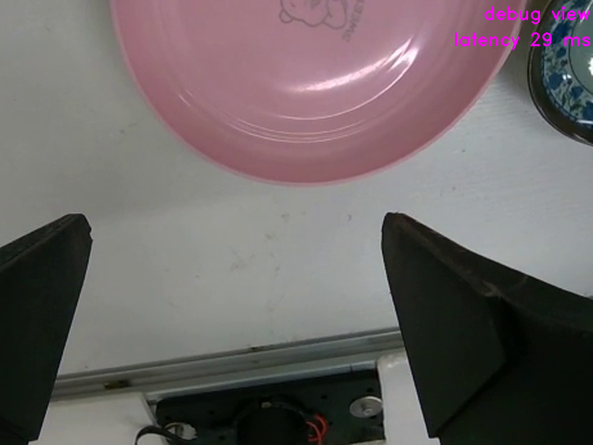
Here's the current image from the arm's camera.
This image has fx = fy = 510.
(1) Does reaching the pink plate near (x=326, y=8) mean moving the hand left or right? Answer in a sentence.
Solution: To center on the pink plate near (x=326, y=8), the arm must translate right.
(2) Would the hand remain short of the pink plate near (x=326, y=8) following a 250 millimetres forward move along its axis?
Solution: no
